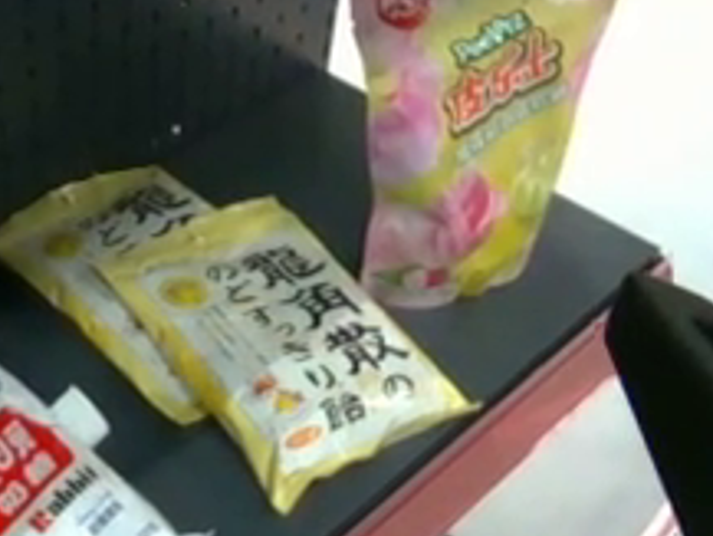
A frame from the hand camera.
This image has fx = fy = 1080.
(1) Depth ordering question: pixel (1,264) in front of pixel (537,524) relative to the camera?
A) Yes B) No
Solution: A
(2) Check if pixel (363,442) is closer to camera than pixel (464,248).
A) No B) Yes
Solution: B
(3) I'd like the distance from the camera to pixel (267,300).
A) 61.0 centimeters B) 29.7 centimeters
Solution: A
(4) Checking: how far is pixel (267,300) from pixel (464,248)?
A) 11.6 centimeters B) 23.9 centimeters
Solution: A
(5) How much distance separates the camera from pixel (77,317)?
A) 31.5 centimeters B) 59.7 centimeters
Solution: B
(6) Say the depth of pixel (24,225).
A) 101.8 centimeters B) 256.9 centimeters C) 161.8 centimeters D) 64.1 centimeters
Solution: D
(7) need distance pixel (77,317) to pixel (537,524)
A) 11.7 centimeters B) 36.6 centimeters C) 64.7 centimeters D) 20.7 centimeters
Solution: C
